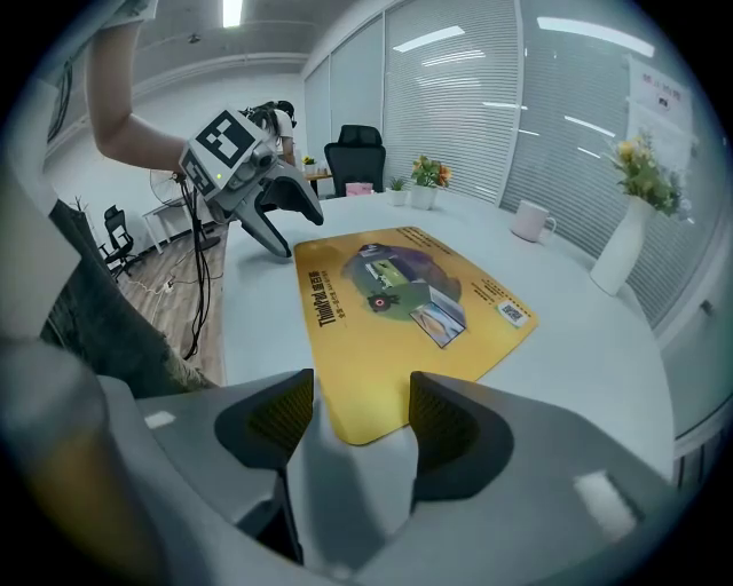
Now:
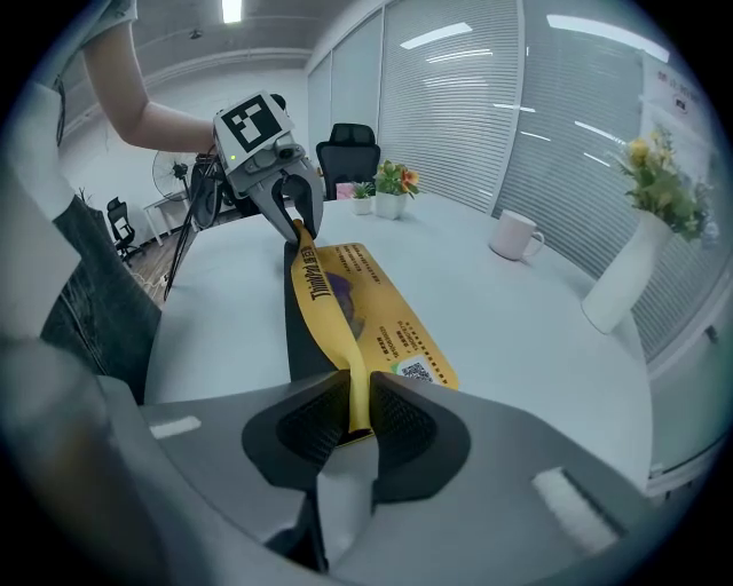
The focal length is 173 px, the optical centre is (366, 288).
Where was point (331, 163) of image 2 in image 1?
[339, 163]
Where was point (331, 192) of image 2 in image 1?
[341, 192]
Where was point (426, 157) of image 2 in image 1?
[432, 156]
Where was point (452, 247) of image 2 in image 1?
[485, 231]
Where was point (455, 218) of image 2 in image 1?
[473, 209]
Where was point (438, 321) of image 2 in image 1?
[503, 279]
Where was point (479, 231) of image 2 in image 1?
[497, 220]
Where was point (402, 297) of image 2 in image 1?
[472, 263]
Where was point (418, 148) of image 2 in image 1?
[424, 148]
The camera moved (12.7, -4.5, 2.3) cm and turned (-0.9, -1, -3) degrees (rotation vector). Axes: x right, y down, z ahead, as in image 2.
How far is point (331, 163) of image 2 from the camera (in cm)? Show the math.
In image 1: (339, 163)
Lens distortion: too large to triangulate
Depth ≈ 112.4 cm
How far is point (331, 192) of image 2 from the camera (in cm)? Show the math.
In image 1: (341, 192)
Lens distortion: too large to triangulate
Depth ≈ 125.3 cm
